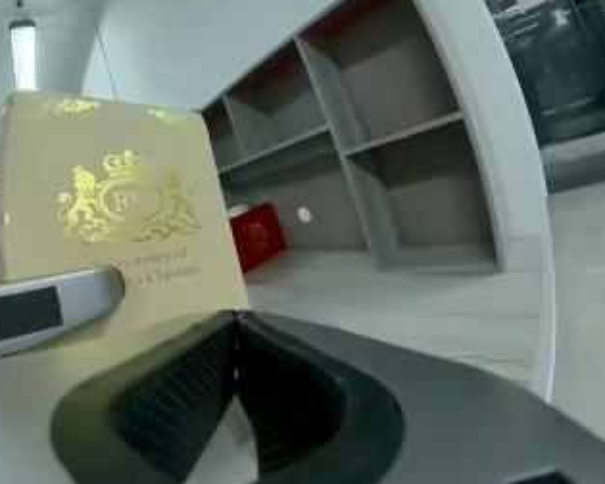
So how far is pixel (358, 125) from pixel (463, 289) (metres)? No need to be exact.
Approximately 0.40 m.
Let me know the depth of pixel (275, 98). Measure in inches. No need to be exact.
31 in from the camera.
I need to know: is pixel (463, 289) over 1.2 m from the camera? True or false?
False
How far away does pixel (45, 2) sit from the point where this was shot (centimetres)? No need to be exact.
The camera is 112 cm from pixel (45, 2).
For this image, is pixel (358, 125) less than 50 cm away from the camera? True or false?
False
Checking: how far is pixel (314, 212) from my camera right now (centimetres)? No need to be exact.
Roughly 89 cm.
